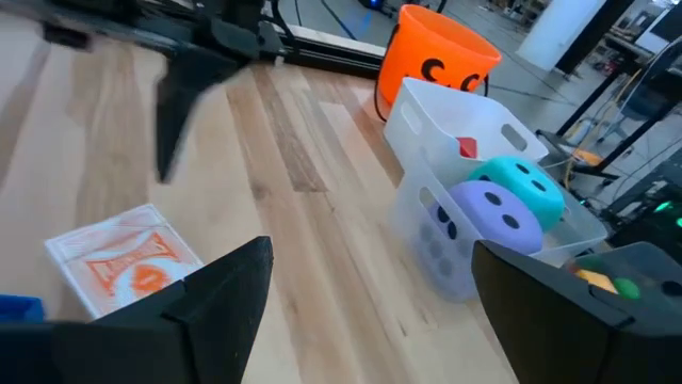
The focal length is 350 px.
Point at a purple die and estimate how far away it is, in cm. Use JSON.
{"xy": [489, 214], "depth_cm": 29.5}
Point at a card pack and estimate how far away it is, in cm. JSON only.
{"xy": [126, 256], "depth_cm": 22.3}
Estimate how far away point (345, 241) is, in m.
0.331
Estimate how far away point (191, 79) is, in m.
0.197
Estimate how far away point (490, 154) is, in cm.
55.2
